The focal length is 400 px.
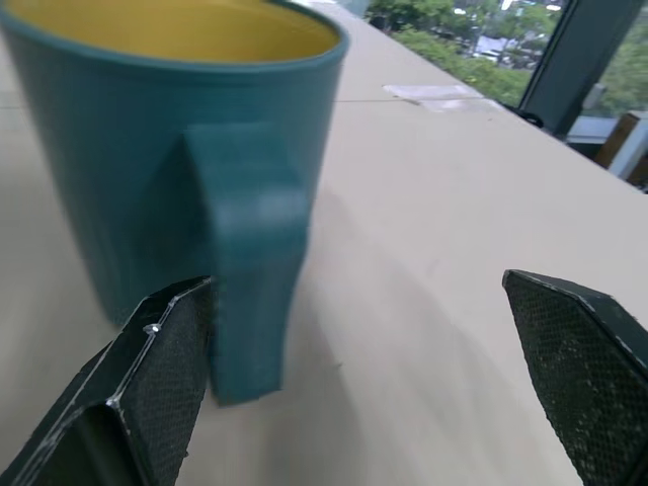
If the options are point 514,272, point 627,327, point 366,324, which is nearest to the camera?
point 627,327

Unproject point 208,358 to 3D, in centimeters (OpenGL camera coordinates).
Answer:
(-2.3, -2.5, -8.5)

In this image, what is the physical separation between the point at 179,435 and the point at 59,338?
7.0 cm

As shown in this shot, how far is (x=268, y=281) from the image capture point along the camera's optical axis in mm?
81

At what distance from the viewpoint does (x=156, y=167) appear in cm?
8.1

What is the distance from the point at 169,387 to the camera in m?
0.069

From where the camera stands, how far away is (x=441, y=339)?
0.473 feet

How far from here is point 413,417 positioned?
11.9cm

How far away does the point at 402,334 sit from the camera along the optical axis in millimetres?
144

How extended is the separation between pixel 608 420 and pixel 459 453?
0.190ft

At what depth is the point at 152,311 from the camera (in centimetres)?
7.1

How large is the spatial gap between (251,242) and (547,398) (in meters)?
0.067

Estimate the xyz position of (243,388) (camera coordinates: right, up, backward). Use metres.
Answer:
(-0.020, -0.039, -0.106)

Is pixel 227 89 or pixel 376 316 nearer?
pixel 227 89

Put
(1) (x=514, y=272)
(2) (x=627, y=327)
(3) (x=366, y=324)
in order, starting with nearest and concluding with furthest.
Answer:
1. (2) (x=627, y=327)
2. (1) (x=514, y=272)
3. (3) (x=366, y=324)

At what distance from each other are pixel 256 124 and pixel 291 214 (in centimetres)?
2.2

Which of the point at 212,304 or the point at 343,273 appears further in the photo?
the point at 343,273

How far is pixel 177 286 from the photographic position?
77mm

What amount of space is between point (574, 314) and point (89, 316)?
0.130m

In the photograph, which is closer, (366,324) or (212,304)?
(212,304)

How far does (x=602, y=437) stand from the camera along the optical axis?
66mm

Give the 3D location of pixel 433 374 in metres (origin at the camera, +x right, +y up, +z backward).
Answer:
(0.038, -0.044, -0.132)

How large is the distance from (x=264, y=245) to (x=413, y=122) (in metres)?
0.285
